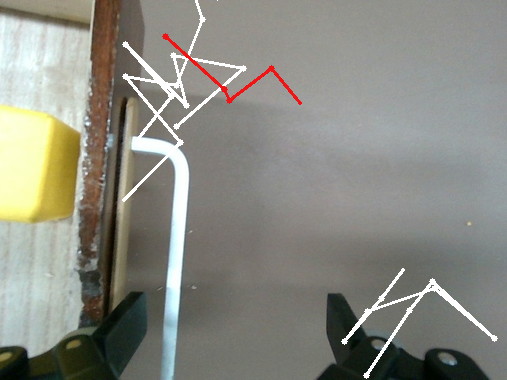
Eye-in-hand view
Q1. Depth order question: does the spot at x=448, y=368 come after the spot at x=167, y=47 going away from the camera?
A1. no

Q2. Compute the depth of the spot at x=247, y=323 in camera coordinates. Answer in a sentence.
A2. Its depth is about 31.1 centimeters.

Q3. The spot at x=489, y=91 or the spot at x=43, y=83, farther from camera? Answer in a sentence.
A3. The spot at x=489, y=91 sits farther back.

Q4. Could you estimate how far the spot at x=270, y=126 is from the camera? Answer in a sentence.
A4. The depth is 31.6 centimeters.

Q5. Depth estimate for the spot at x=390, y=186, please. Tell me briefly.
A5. About 33.8 centimeters.

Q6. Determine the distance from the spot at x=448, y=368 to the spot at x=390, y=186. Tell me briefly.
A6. Somewhere around 26.9 centimeters.

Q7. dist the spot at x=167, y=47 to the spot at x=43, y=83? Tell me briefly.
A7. ~15.0 centimeters

